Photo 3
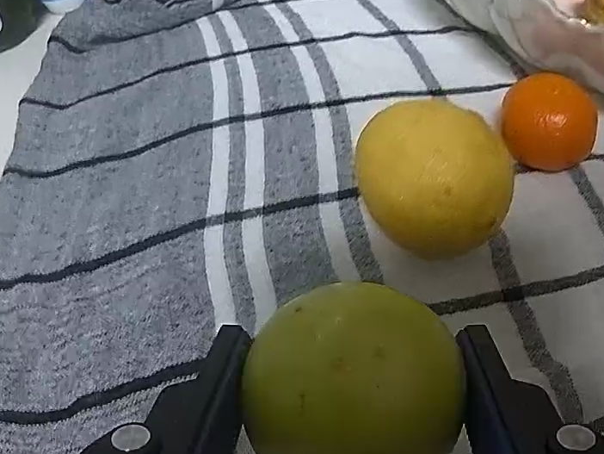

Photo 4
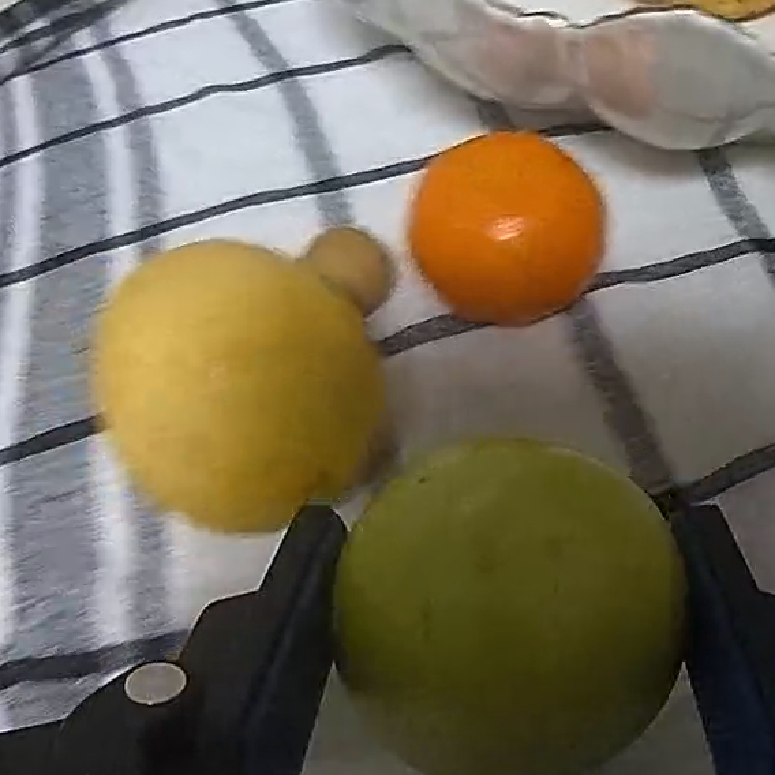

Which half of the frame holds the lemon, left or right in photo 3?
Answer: Right
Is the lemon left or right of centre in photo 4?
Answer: Left
